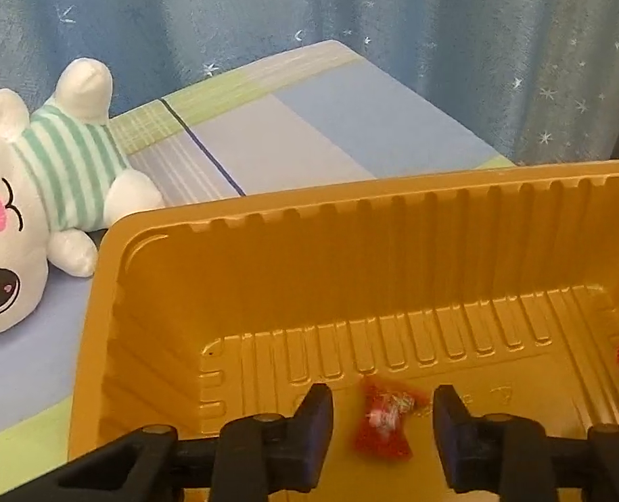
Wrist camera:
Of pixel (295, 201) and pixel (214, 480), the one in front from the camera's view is pixel (214, 480).
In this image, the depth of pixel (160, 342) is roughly 8.3 inches.
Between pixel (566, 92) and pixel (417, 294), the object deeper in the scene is pixel (566, 92).
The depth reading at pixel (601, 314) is 9.1 inches.
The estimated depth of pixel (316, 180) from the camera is 12.7 inches.
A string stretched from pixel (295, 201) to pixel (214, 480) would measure 5.8 inches.
